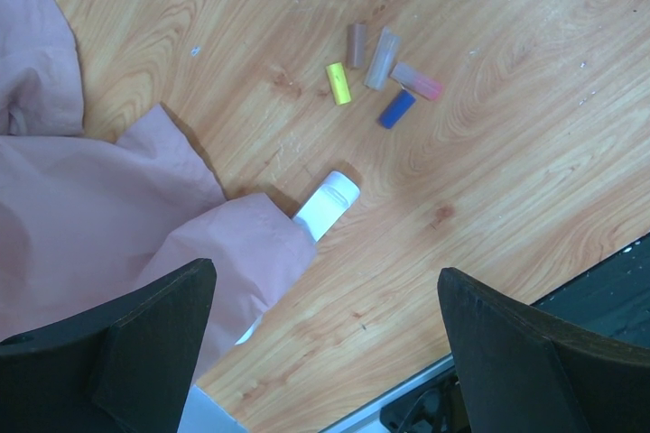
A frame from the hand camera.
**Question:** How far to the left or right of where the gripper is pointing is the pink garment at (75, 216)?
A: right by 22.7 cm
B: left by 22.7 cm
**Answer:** B

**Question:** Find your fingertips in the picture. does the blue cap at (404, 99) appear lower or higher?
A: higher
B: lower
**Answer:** A

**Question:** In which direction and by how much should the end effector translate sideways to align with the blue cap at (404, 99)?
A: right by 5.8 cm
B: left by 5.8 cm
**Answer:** A

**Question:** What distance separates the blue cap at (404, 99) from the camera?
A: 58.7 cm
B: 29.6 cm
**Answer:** B

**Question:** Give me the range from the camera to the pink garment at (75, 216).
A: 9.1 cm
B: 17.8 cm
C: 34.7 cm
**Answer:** C

